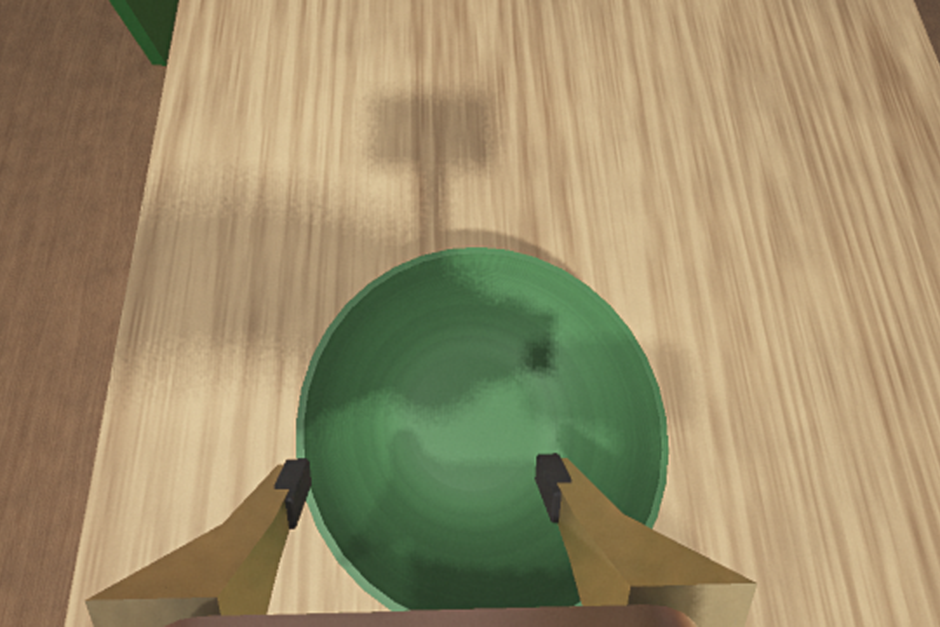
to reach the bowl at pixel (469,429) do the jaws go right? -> Yep
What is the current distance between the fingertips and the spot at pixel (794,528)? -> The distance from the fingertips to the spot at pixel (794,528) is 0.206m.
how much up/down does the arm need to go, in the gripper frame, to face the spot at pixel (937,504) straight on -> Relative to where the jaws point in the wrist view, the spot at pixel (937,504) is 0.077m down.
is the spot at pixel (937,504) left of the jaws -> Nope
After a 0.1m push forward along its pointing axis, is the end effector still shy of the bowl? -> Nope
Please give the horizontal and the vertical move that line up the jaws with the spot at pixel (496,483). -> The lateral and vertical move bringing the gripper in line with the spot at pixel (496,483) is 0.035m to the right and 0.056m down.
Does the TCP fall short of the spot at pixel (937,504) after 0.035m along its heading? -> Yep
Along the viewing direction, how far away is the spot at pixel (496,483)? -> The z-distance from the camera to the spot at pixel (496,483) is 0.197m.
